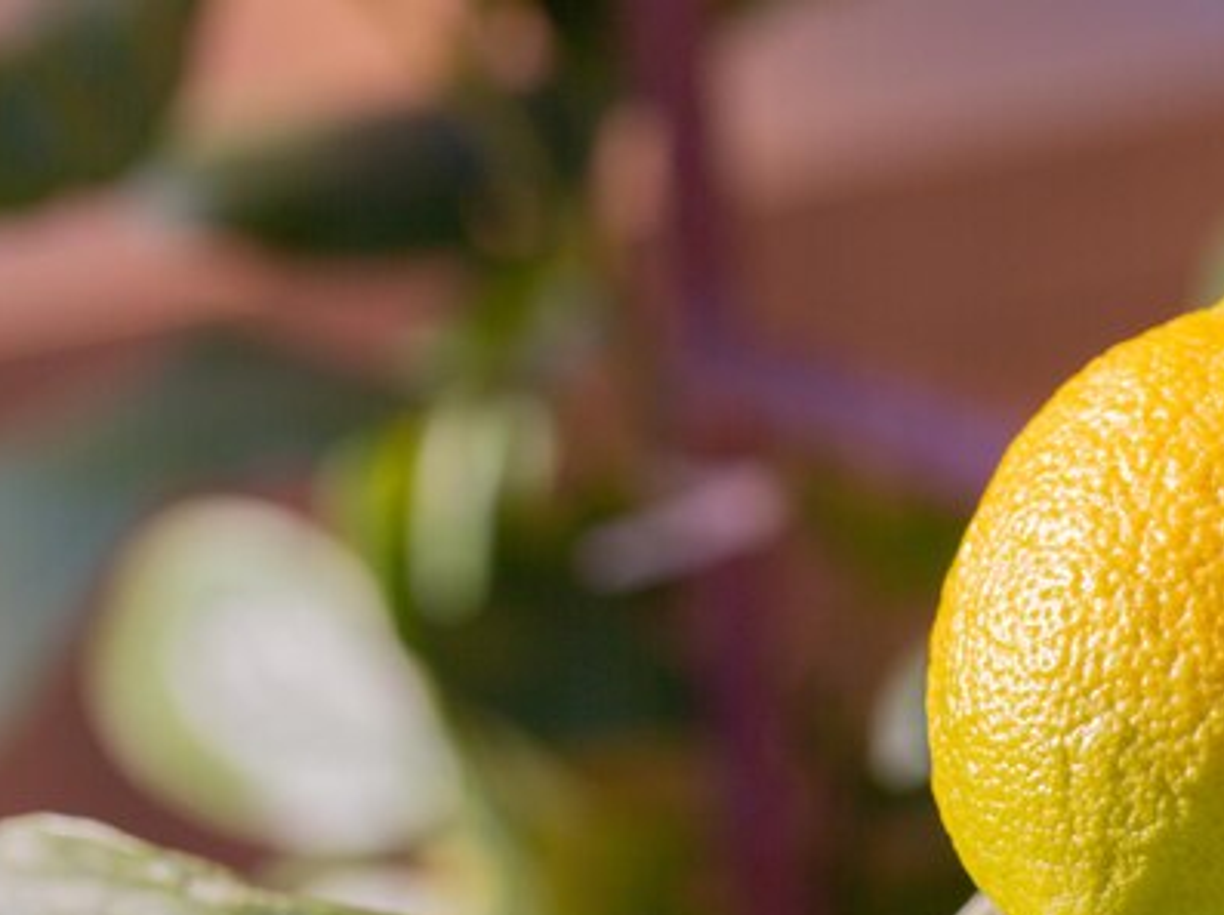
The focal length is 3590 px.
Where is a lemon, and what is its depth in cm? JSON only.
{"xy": [1203, 642], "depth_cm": 33.3}
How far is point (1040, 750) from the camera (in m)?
0.337
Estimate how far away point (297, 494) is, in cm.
93.8
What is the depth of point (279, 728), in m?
0.759
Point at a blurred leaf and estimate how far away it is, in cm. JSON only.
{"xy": [374, 186], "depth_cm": 69.6}
